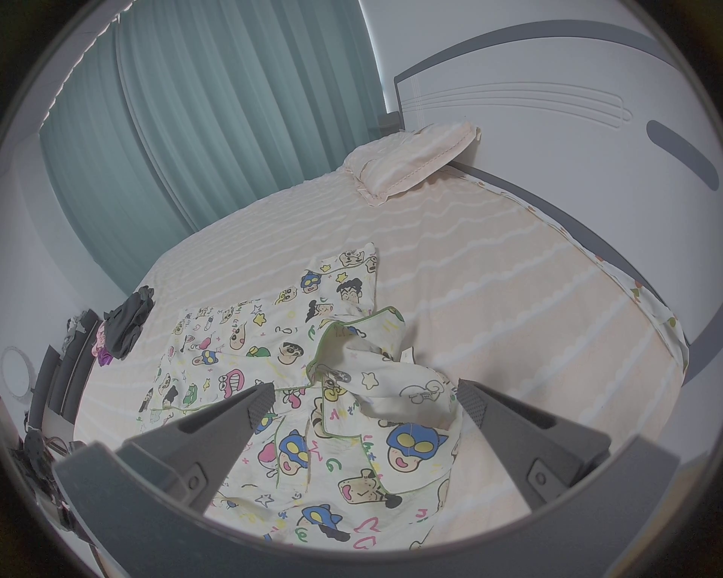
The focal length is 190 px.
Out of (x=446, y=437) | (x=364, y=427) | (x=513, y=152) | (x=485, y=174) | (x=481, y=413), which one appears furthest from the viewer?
(x=485, y=174)

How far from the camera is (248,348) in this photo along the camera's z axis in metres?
0.280

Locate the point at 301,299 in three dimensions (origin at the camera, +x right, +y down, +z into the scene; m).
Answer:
(-0.101, 0.017, 0.324)

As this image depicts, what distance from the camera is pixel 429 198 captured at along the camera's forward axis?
1.613ft

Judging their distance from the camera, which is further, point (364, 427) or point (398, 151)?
point (398, 151)

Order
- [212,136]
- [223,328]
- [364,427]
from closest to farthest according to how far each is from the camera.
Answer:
[364,427] < [223,328] < [212,136]

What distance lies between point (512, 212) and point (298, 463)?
60.5 cm

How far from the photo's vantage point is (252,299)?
35.9 cm

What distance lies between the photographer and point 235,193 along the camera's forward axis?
1226mm

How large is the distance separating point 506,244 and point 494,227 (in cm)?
5.9

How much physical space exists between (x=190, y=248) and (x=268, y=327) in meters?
1.007

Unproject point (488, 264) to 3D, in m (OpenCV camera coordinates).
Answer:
(0.213, -0.042, 0.289)

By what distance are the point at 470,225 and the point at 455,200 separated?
5.48 inches

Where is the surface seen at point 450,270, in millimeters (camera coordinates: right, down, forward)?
(147, -31, 301)

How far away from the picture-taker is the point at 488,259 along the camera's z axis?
0.971ft

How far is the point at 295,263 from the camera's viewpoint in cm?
43.1

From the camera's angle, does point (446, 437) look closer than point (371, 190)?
Yes

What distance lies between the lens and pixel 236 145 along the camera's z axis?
1001mm

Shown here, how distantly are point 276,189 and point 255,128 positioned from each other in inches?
18.42

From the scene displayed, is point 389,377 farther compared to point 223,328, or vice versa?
point 223,328

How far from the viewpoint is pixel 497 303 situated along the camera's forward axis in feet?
0.787

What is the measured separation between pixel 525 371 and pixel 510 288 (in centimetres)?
12.8

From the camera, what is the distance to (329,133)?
3.751ft
